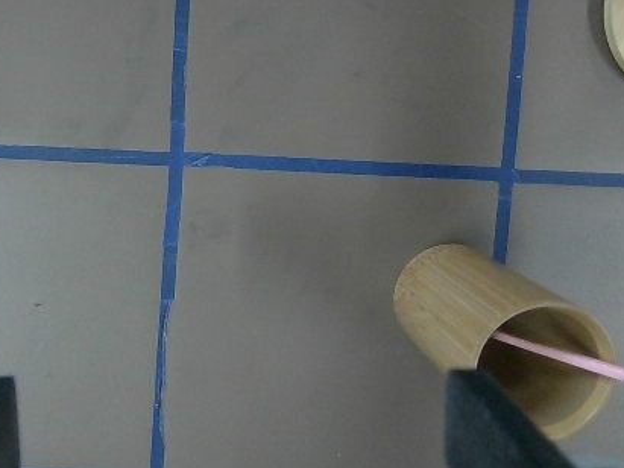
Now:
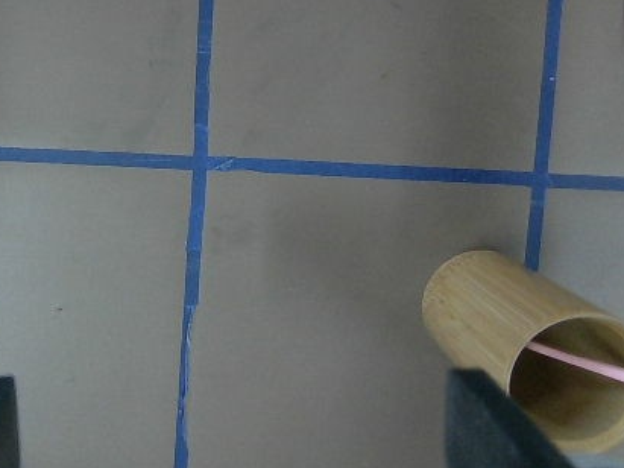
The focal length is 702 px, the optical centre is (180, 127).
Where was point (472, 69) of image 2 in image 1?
[442, 67]
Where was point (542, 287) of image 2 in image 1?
[508, 279]
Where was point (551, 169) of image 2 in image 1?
[518, 165]
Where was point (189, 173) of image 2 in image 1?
[165, 169]
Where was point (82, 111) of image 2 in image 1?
[60, 108]
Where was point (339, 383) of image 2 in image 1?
[313, 376]
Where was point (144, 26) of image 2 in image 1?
[122, 24]
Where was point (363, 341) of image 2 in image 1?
[337, 333]
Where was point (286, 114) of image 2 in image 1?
[261, 111]
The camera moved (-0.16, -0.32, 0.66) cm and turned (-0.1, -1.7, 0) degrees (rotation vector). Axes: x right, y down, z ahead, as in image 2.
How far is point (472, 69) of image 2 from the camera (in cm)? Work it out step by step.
In image 1: (442, 67)
Lens distortion: small
Without the rotation = (442, 67) rotated by (0.1, 1.7, 0) degrees = (466, 65)
Parallax in x = 466 − 472 = -6 px, too small to triangulate
Estimated depth ≈ 48.5 cm
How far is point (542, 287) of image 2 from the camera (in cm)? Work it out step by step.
In image 1: (508, 279)
Lens distortion: small
Without the rotation = (508, 279) rotated by (0.1, 1.7, 0) degrees = (534, 280)
Parallax in x = 534 − 542 = -8 px, too small to triangulate
Estimated depth ≈ 41.6 cm
